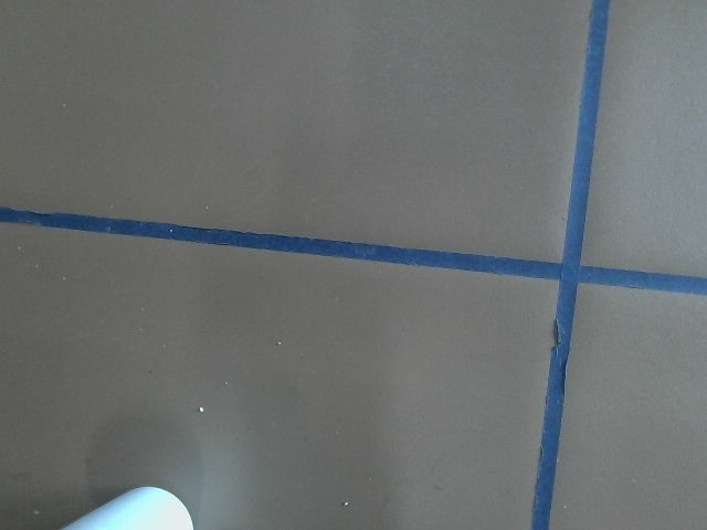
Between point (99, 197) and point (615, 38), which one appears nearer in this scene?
point (615, 38)

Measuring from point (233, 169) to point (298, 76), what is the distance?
70mm

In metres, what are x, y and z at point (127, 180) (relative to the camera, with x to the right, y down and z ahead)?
(-0.145, -0.053, 0.326)

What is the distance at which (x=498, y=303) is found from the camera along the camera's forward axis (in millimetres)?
307

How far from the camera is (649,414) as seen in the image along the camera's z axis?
11.83 inches

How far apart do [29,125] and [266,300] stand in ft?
0.637

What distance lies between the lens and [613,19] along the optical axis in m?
0.298

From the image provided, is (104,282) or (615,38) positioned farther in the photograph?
(104,282)

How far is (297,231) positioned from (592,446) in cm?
21.9

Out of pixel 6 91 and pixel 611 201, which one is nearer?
pixel 611 201

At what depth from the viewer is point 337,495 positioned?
0.317 meters

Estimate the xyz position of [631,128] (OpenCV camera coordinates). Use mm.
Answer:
(162, -79, 298)

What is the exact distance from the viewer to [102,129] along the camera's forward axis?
0.327 m

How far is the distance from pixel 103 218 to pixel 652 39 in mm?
351

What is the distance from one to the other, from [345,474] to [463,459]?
0.073m

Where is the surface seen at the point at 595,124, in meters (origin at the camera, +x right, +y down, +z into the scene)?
(0.142, -0.082, 0.300)

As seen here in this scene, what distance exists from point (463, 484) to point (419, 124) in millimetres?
220

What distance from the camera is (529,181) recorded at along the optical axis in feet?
0.996

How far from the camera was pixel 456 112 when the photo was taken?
0.307 meters

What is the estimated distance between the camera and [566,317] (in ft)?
0.995

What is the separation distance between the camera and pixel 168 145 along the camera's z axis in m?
0.323
